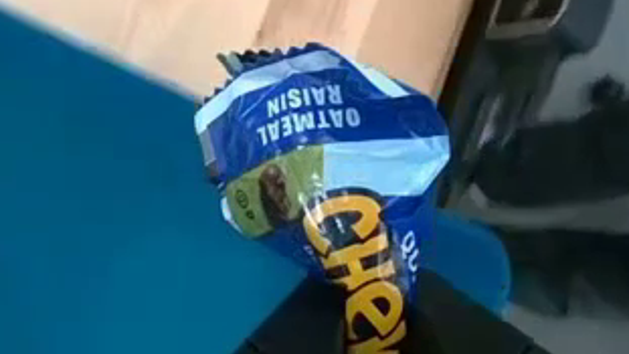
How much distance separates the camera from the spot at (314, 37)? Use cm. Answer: About 29.4 cm.
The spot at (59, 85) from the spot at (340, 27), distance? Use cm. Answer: Approximately 12.7 cm.
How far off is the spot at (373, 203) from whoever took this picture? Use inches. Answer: Around 3.5 in.
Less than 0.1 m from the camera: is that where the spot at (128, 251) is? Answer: no
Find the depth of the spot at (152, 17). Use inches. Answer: The camera is 10.3 in from the spot at (152, 17).
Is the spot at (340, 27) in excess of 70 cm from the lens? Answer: no
